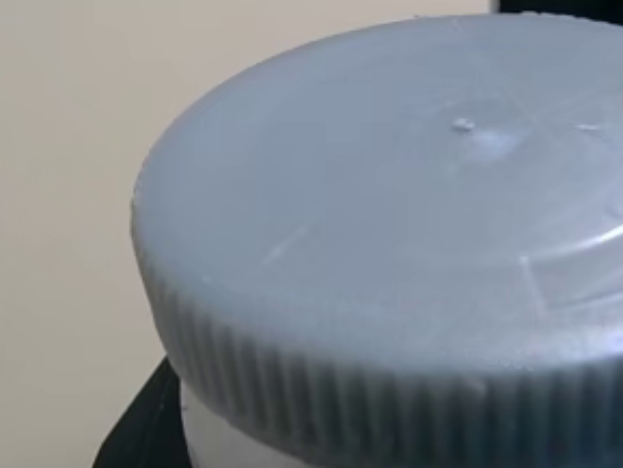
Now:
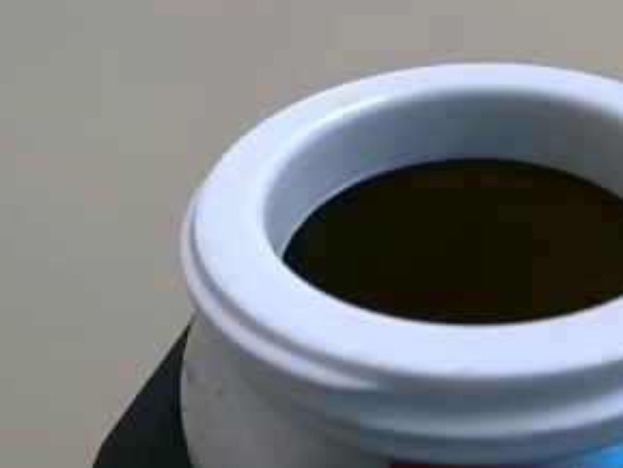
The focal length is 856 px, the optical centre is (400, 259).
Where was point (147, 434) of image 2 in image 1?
on the gripper
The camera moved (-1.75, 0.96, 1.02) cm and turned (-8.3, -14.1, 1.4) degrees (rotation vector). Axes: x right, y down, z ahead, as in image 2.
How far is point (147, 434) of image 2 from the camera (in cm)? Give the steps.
In image 1: it moves with the camera, so can't triangulate
Estimated depth: about 8.6 cm
